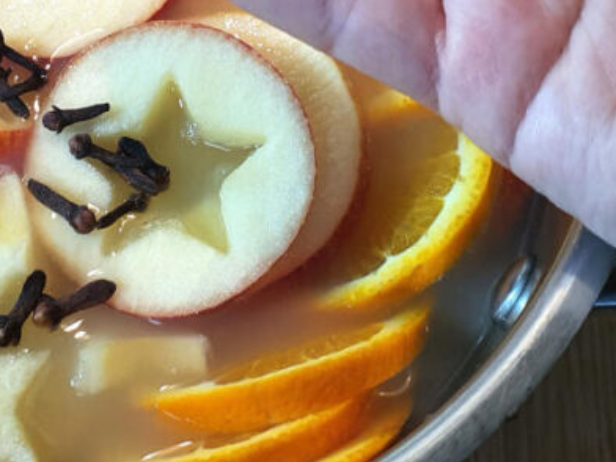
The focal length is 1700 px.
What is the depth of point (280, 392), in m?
0.312
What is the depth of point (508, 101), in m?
0.309
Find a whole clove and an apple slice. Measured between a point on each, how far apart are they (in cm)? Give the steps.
Whole clove: pixel (124, 162), depth ≈ 32.9 cm
Apple slice: pixel (201, 156), depth ≈ 34.1 cm
Difference across the image ≈ 1.6 cm
Depth difference = 34.1 − 32.9 = 1.2 cm
Straight-line distance = √(difference across the image² + depth difference²) = √(1.6² + 1.2²) = 2.0 cm
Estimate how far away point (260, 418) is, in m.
0.317
